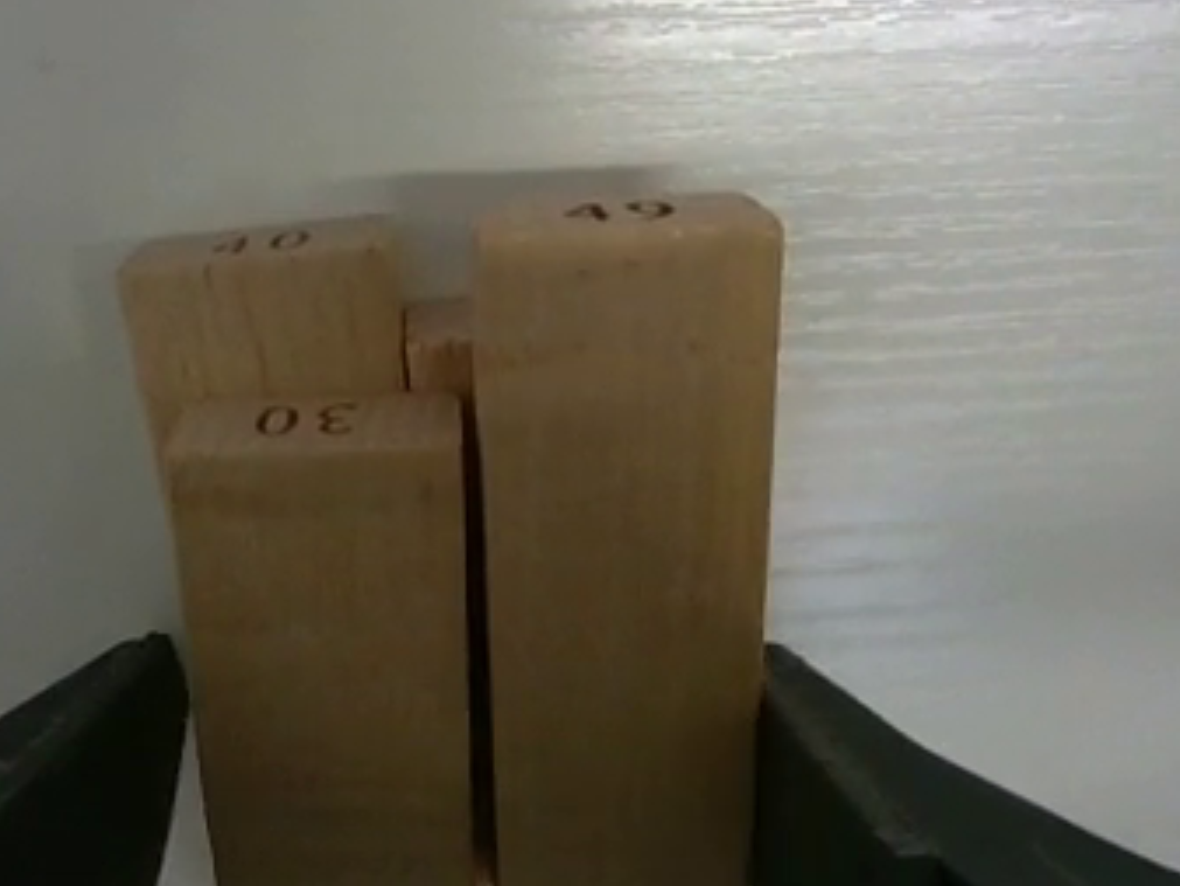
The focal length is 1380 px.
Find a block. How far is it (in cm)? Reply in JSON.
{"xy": [628, 316], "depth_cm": 11.1}
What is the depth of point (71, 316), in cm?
13.5
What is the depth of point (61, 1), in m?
0.124
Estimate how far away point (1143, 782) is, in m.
0.164
